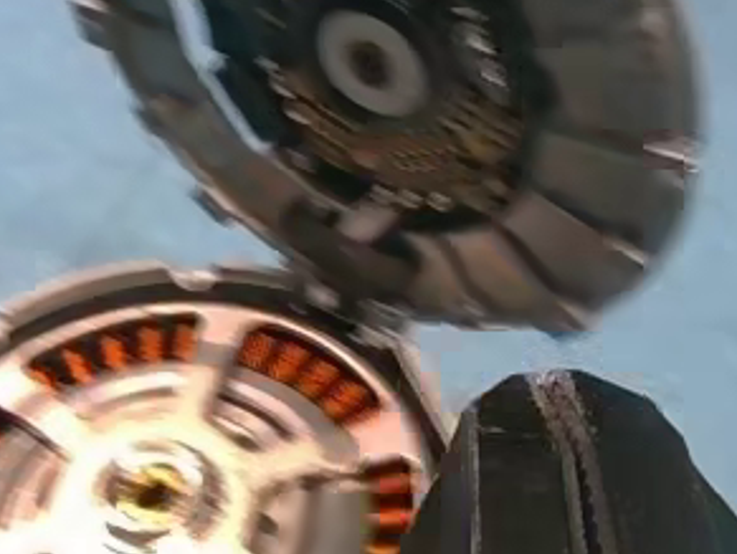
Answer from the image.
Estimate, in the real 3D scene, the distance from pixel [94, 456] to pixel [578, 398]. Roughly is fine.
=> I get 10 cm.
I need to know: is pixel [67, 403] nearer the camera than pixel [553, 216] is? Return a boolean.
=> false
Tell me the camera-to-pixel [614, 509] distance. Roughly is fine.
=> The camera is 7 cm from pixel [614, 509].
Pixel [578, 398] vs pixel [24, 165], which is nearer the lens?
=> Pretty sure it's pixel [578, 398].
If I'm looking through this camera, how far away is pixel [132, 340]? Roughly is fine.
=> It's 17 cm away.
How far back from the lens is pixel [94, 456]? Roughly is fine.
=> Approximately 16 cm.
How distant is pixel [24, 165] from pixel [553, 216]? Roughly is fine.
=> Estimated: 16 cm.
